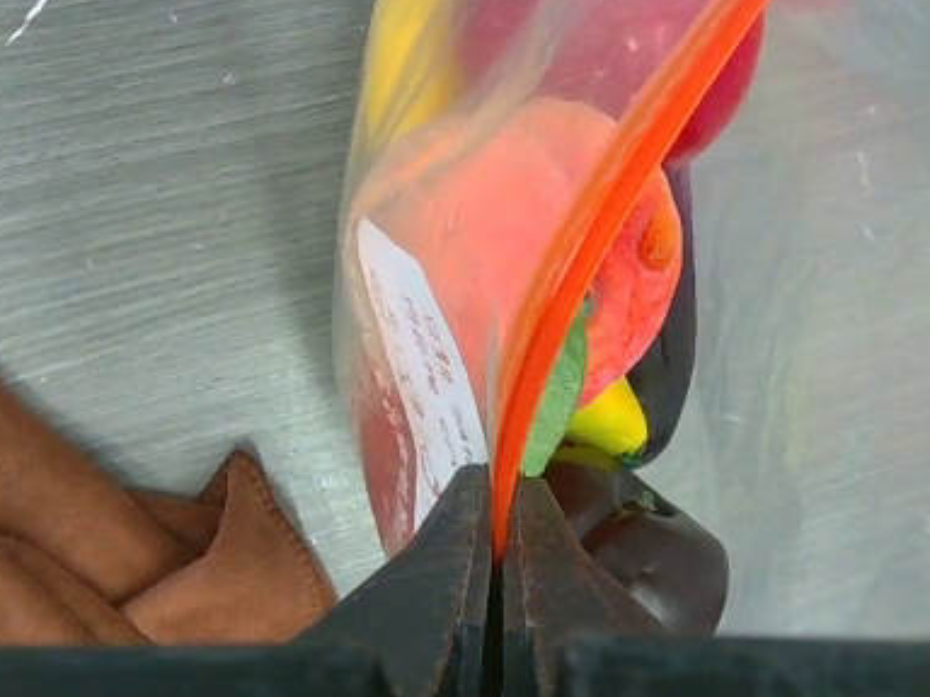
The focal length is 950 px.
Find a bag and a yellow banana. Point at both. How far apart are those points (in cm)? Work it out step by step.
Bag: at (773, 175), depth ≈ 37.9 cm
Yellow banana: at (611, 424), depth ≈ 24.2 cm
Gap in the image plane ≈ 12.3 cm
Depth gap = 37.9 − 24.2 = 13.7 cm
Straight-line distance = √(gap in the image plane² + depth gap²) = √(12.3² + 13.7²) = 18.4 cm
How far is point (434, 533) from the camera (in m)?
0.114
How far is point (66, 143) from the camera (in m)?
0.307
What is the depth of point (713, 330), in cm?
38.9
